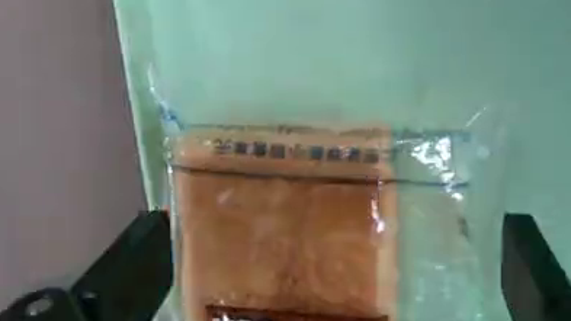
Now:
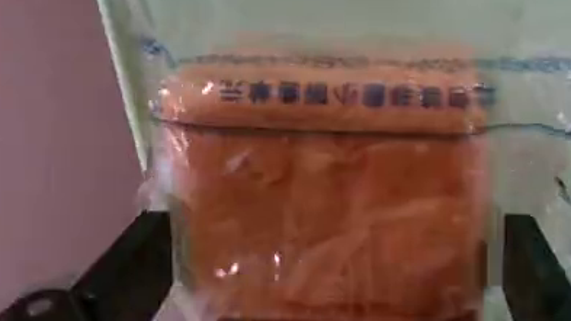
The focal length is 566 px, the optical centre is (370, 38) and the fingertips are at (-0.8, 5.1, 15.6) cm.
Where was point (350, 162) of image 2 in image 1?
[301, 198]
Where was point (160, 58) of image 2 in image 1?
[174, 123]
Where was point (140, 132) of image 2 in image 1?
[145, 154]
